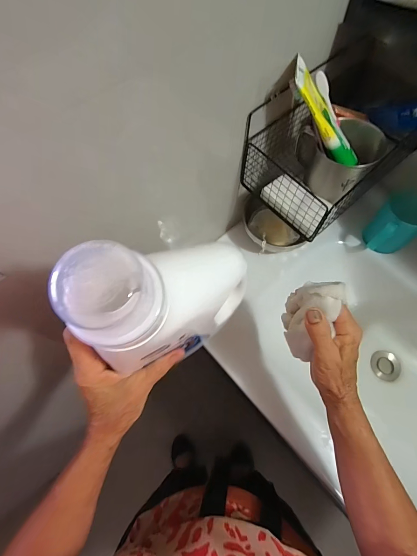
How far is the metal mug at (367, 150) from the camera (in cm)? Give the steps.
Edge pixels: (310, 192), (377, 127)
Actual size ≈ 13.8 cm
Apparent size = √((377 - 310)² + (192 - 127)²) = 93 px
Focal length ≈ 290 px
Depth = focal length · actual size / apparent size = 290 · 13.8 / 93 = 43.0 cm
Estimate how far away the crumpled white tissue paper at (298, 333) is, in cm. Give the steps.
Edge pixels: (334, 281), (304, 362)
Actual size ≈ 9.7 cm
Apparent size = √((334 - 304)² + (362 - 281)²) = 86 px
Depth = focal length · actual size / apparent size = 290 · 9.7 / 86 = 32.7 cm
